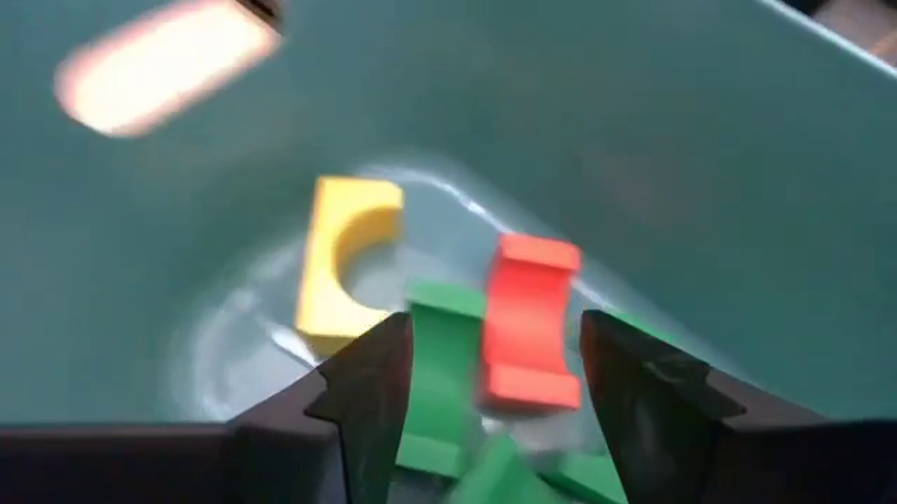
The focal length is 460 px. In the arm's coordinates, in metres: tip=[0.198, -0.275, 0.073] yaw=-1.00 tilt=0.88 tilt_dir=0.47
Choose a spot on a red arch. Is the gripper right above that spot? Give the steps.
Red arch: at (531, 340)
Where the gripper would land: (464, 383)
Error right in the picture: about 0.024 m
Error up in the picture: about 0.015 m
Picture right, in the arm's axes = (cos(yaw), sin(yaw)) = (cos(-1.00), sin(-1.00)) = (0.540, -0.841)
Picture up, in the arm's axes = (-sin(yaw), cos(yaw)) = (0.841, 0.540)
Move = error right * picture right + error up * picture up = 0.024 * (0.540, -0.841) + 0.015 * (0.841, 0.540) = (0.026, -0.012) m
New position = tip + move = (0.198, -0.275) + (0.026, -0.012) = (0.224, -0.287) m
Distance to move = sqrt(0.026^2 + (-0.012)^2) = 0.029 m
Lined up (within 0.02 m)? 0.029 >= 0.02, so no
